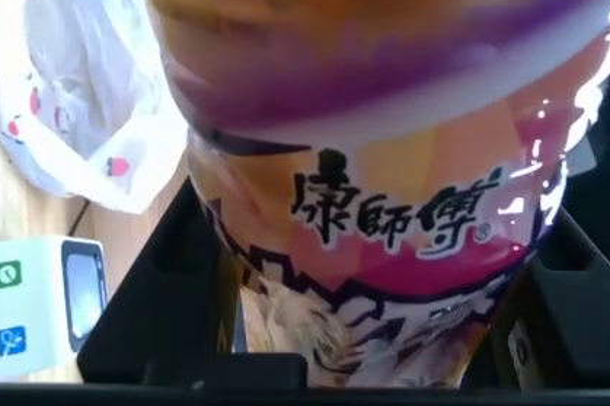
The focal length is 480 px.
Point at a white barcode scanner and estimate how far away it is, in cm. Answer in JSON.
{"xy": [38, 274], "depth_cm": 34.7}
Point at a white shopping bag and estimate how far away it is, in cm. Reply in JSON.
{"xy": [90, 124], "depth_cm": 68.7}
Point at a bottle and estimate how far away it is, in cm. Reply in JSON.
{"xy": [390, 19], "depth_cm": 5.2}
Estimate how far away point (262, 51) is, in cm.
5.6
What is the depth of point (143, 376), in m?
0.065
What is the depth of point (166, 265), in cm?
8.3
